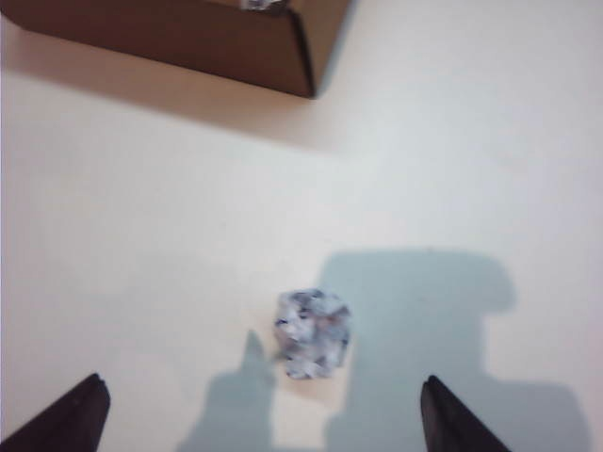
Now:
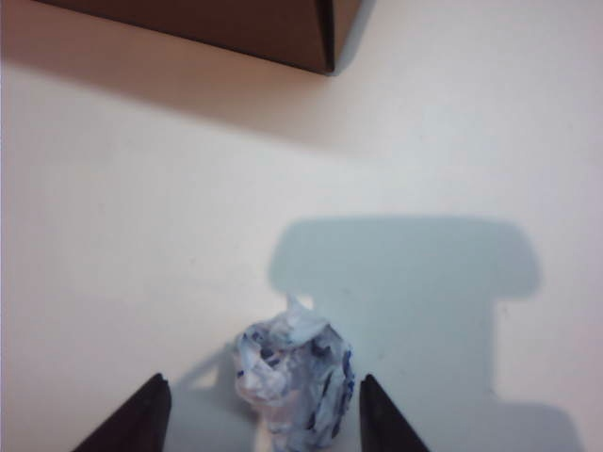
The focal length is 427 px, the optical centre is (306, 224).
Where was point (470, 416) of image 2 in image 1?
[407, 318]
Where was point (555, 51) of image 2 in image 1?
[466, 81]
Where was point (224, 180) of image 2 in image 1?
[244, 171]
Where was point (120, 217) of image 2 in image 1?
[172, 198]
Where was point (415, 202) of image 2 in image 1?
[372, 183]
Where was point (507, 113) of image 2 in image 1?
[433, 123]
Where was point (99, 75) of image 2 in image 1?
[154, 101]
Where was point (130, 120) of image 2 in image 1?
[177, 131]
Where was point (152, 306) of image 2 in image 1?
[195, 256]
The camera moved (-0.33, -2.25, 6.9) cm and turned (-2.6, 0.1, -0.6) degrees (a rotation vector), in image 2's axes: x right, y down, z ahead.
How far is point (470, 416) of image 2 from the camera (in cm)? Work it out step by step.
Match in image 1: (407, 318)
Lens distortion: small
Corrected for the turn = (407, 318) rotated by (2.6, -0.1, 0.6) degrees = (404, 299)
Shift in y = 299 - 416 = -117 px
Pixels from centre = 299 - 224 = 75 px
Depth = (focal length * move down - pixels from centre * move ahead) / shift = (427 * (-2.25) - 75 * 6.9) / (-117) = (-960.75 - 517.5) / (-117) = -1478.25 / (-117) = 12.6 cm
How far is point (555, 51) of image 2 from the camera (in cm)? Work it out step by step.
Match in image 1: (466, 81)
Lens distortion: small
Corrected for the turn = (466, 81) rotated by (2.6, -0.1, 0.6) degrees = (469, 61)
Shift in x = 469 - 555 = -86 px
Pixels from centre = 469 - 306 = 163 px
Depth = (focal length * move right - pixels from centre * move ahead) / shift = (427 * (-0.33) - 163 * 6.9) / (-86) = (-140.91 - 1124.7) / (-86) = -1265.61 / (-86) = 14.7 cm
